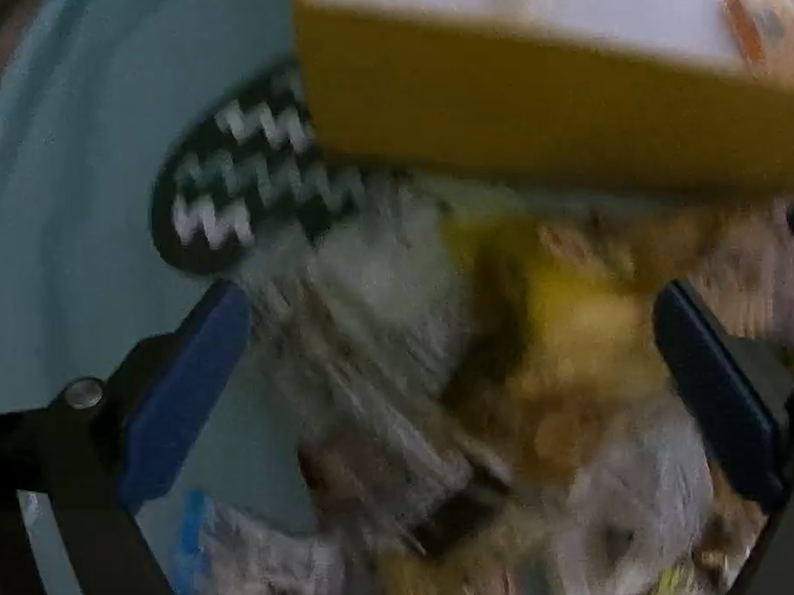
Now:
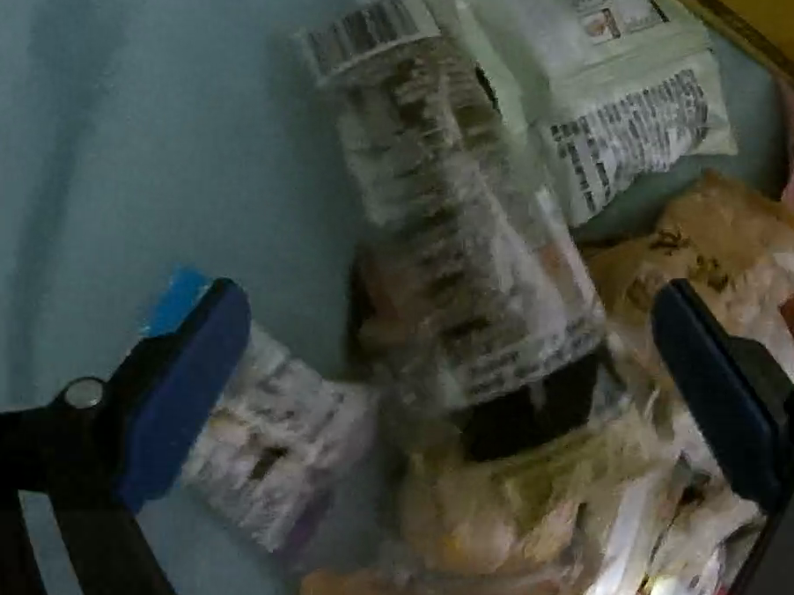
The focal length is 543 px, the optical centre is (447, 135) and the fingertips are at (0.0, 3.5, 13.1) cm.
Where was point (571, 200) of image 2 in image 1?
[420, 377]
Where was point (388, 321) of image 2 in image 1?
[337, 488]
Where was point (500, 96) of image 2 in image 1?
[349, 325]
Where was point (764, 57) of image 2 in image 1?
[578, 190]
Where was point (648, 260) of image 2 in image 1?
[497, 398]
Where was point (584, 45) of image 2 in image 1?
[392, 265]
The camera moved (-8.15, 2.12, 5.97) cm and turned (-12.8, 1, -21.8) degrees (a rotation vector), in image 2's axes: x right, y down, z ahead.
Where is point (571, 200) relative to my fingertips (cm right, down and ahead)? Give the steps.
In image 1: (420, 377)
Lens distortion: noticeable, but triangulation still works here
Without the rotation = (420, 377) rotated by (12.8, -1, 21.8) degrees = (352, 219)
Disparity in x = 352 - 571 = -219 px
Pixels from centre = 352 - 447 = -95 px
Depth = (focal length * move right - pixels from centre * move ahead) / disparity = (543 * (-8.15) - (-95) * 5.97) / (-219) = (-4425.45 - (-567.15)) / (-219) = -3858.3 / (-219) = 17.6 cm
Right of the camera = (x - centre x) * depth / focal length = (571 - 447) * 17.6 / 543 = 4.0 cm
Down from the camera = (y - centre y) * depth / focal length = (200 - 135) * 17.6 / 543 = 2.1 cm
Offset = (right, down, depth) - fingertips = (4.0, 2.1, 17.6) - (0.0, 3.5, 13.1) = (4.0, -1.4, 4.5) cm
Between the fingers? no
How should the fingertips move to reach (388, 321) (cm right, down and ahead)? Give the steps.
In image 1: (337, 488)
Lens distortion: too large to triangulate
Estimated depth ~ 14.9 cm
Right of the camera ~ -1.7 cm
Down from the camera ~ 5.4 cm
Offset = (right, down, depth) - fingertips = (-1.7, 5.4, 14.9) - (0.0, 3.5, 13.1) = (-1.7, 1.9, 1.8) cm
Between the fingers? no
